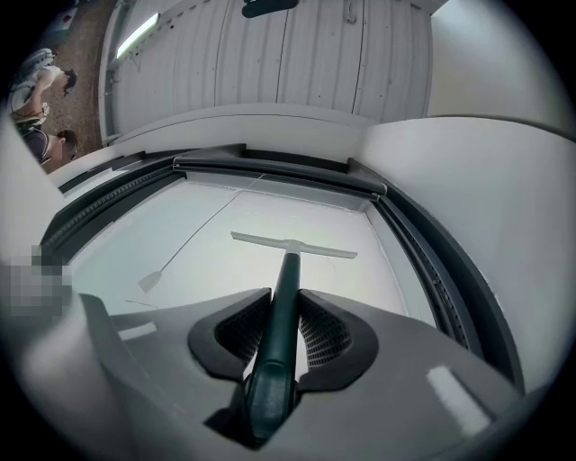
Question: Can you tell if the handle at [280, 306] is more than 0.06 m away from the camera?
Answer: yes

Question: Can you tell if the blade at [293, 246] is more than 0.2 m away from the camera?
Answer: no

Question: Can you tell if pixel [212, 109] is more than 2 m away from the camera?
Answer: no

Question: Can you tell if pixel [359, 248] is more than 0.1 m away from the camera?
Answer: yes

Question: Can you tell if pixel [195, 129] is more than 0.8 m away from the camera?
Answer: yes

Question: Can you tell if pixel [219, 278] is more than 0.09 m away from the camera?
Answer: yes

